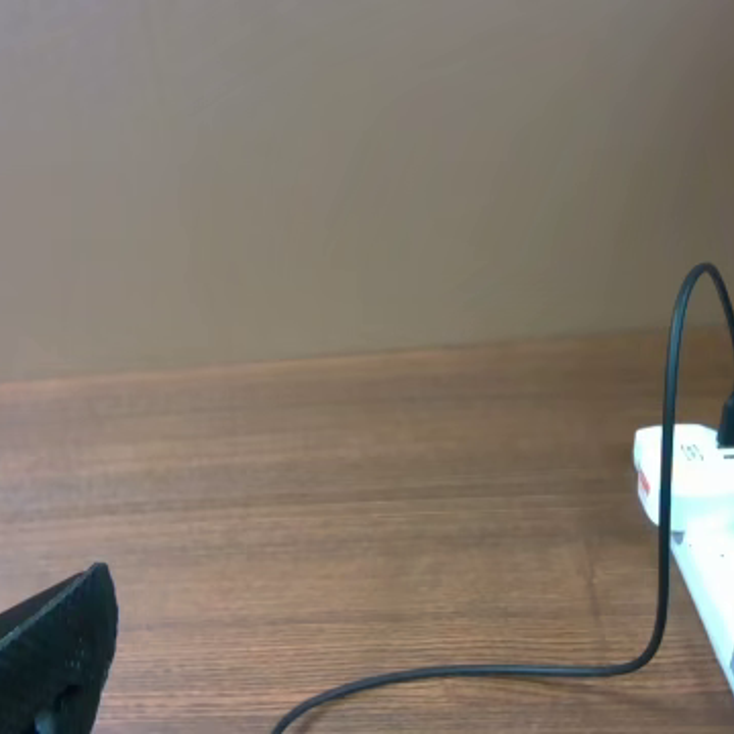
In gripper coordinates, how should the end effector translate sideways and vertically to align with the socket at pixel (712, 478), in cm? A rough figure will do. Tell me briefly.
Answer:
Move the gripper 14cm to the right and 12cm down.
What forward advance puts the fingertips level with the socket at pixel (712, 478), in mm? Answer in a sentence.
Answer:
The approach-axis offset between the TCP and the socket at pixel (712, 478) is 206mm.
